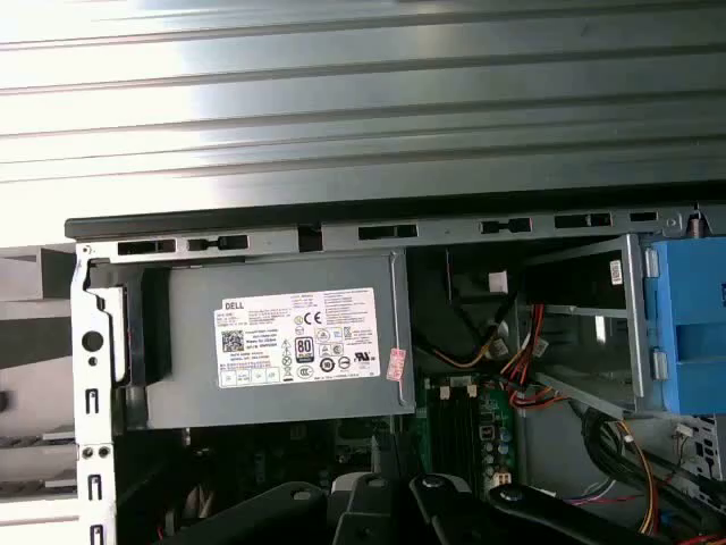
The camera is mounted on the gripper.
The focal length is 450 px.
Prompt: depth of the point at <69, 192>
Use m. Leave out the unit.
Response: 0.375

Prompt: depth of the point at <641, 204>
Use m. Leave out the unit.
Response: 0.210

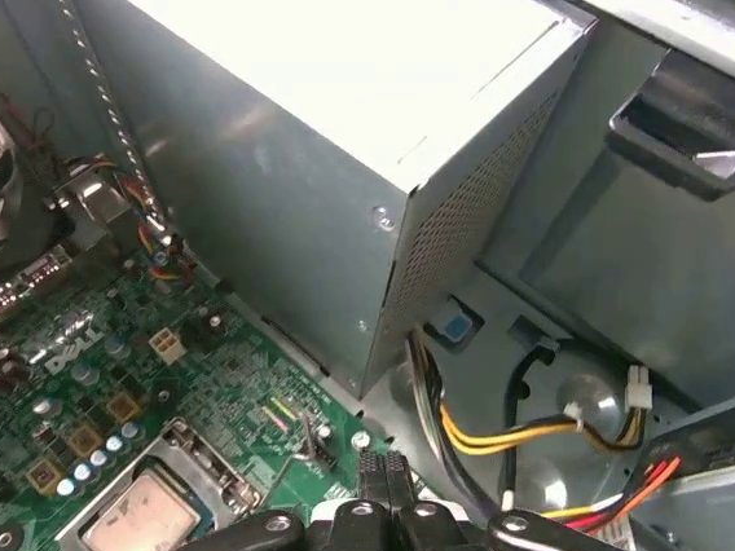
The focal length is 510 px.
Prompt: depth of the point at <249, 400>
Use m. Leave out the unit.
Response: 0.224

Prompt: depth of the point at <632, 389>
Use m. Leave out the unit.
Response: 0.235

